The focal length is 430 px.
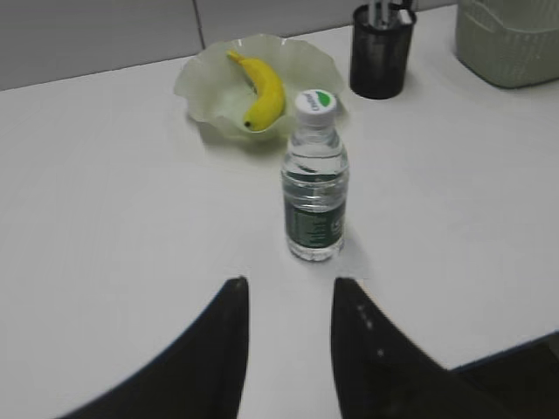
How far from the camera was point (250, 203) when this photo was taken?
1.563 feet

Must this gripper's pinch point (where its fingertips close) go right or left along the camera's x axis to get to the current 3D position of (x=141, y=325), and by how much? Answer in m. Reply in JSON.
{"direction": "left", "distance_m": 0.126}

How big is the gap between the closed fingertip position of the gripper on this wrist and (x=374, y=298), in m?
0.292

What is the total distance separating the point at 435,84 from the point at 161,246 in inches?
17.49

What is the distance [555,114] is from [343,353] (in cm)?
59.3

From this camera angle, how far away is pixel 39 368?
360 millimetres

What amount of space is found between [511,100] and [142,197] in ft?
1.631

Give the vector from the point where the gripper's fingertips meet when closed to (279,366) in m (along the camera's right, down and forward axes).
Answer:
(-0.003, 0.106, 0.234)

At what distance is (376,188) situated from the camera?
19.09 inches

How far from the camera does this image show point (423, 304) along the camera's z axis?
388mm

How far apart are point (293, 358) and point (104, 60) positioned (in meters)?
0.541

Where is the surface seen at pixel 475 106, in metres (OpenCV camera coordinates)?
(0.264, -0.118, 0.584)

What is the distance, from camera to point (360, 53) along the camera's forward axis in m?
0.573

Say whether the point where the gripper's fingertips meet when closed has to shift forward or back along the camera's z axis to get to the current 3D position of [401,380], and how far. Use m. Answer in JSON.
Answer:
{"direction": "back", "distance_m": 0.048}

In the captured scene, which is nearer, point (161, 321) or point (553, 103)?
point (161, 321)

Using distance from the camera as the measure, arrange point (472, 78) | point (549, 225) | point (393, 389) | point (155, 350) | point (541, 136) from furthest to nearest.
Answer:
point (472, 78) → point (541, 136) → point (549, 225) → point (155, 350) → point (393, 389)

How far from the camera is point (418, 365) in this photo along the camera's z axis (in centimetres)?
7.6

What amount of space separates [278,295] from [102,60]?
48.6 centimetres

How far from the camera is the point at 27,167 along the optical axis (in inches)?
20.92

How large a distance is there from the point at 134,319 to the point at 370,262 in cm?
22.6

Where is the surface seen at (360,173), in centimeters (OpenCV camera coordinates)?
(9.4, -2.4, 50.3)

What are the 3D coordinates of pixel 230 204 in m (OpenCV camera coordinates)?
(-0.055, 0.012, 0.476)

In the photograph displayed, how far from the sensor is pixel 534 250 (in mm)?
423

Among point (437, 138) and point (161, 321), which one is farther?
point (437, 138)

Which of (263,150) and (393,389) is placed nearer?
(393,389)

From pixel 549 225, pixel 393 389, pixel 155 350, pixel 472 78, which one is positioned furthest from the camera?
pixel 472 78

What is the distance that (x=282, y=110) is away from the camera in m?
0.562
